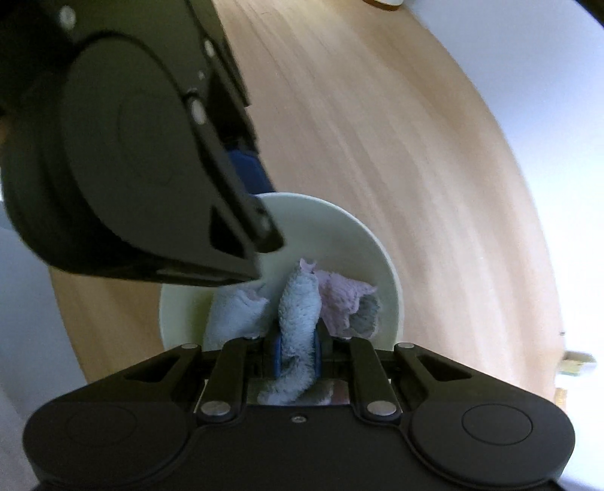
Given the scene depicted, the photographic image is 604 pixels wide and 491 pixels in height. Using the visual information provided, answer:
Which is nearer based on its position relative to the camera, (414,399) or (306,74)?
(414,399)

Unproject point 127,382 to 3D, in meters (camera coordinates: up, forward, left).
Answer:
(-0.032, 0.059, 0.045)

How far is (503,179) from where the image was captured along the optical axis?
0.958 feet

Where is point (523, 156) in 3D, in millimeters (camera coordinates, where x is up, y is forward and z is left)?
(144, 264, -304)

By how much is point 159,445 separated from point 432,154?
0.335m

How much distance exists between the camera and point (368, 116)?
0.267 m

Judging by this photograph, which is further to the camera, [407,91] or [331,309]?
[407,91]

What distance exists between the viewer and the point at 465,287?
26.6cm

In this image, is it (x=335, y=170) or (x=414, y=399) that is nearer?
(x=414, y=399)

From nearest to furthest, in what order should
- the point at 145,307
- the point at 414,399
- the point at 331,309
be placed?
1. the point at 414,399
2. the point at 331,309
3. the point at 145,307

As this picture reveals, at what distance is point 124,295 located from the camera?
0.214 metres

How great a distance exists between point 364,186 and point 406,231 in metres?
0.060

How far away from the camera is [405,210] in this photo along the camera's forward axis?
0.262m

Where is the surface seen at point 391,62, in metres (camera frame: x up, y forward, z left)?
(0.262, 0.281, -0.122)

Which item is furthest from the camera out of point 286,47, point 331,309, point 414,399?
point 286,47

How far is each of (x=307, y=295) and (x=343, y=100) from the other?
239 mm

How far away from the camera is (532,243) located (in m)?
0.292

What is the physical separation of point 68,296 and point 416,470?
0.298 meters

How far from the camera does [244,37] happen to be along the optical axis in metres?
0.252

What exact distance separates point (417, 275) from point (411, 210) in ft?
0.218

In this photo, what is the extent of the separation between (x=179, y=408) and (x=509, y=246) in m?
0.379

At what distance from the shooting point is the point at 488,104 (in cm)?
27.7

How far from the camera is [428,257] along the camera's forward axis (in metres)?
0.262
